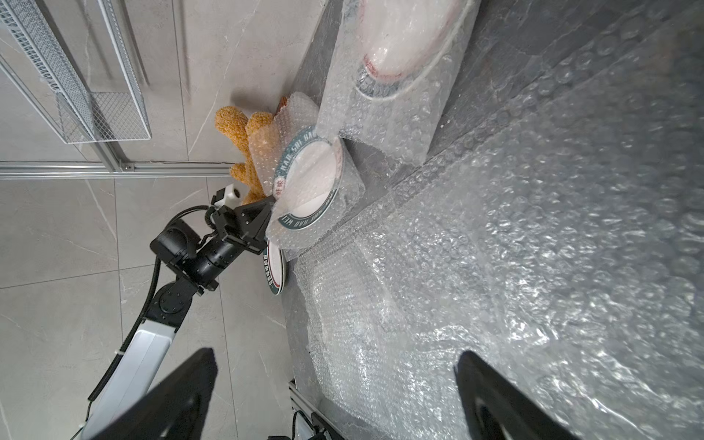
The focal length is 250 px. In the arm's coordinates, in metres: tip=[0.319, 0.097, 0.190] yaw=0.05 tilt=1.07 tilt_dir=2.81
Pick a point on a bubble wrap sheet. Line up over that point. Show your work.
Bubble wrap sheet: at (529, 255)
Going straight down, the gripper lands at: (547, 278)
Error right in the image ≈ -0.012 m
Error up in the image ≈ 0.013 m
Image right, in the arm's axes = (cos(yaw), sin(yaw)) = (cos(0.05), sin(0.05)) = (0.999, 0.050)
Image up, in the arm's axes = (-sin(yaw), cos(yaw)) = (-0.050, 0.999)
Move = error right × image right + error up × image up = -0.012 × (0.999, 0.050) + 0.013 × (-0.050, 0.999) = (-0.013, 0.012) m
Target = tip + move = (0.319, 0.097) + (-0.013, 0.012) = (0.306, 0.109) m
Length of the move = √((-0.013)² + 0.012²) = 0.018 m
Already lined up (within 0.02 m)? 0.018 < 0.02, so yes
